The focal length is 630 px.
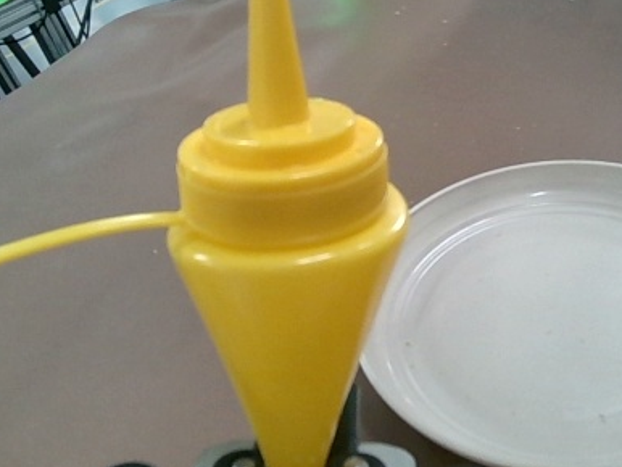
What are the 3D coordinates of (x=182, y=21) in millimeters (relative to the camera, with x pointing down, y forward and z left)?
(-303, 889, 182)

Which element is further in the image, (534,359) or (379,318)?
(379,318)

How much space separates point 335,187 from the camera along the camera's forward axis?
0.326ft

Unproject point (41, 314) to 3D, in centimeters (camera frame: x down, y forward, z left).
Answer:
(5.3, 43.2, 17.8)

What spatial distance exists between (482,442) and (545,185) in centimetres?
17.1

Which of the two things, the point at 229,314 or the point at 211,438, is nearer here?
the point at 229,314

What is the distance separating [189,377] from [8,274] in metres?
0.21

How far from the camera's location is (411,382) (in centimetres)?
28.3

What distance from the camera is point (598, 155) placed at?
395 millimetres

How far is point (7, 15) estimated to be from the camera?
4.823ft

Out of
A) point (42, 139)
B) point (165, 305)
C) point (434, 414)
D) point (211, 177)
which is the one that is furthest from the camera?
point (42, 139)

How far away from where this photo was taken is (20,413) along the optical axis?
36.3cm

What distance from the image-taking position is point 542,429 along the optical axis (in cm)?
25.6

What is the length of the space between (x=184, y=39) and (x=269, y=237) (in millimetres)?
777

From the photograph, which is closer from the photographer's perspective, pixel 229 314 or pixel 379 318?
pixel 229 314

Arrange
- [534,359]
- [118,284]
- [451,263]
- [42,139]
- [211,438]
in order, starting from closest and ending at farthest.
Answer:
[534,359] < [211,438] < [451,263] < [118,284] < [42,139]

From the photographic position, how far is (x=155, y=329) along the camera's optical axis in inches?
15.20

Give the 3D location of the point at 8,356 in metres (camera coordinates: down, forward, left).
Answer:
(0.076, 0.406, 0.187)

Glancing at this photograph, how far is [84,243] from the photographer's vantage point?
486 millimetres

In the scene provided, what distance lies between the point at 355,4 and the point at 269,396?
718 millimetres

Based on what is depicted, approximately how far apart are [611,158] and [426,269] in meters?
0.15

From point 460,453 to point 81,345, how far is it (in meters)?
0.25

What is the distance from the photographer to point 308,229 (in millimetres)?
100
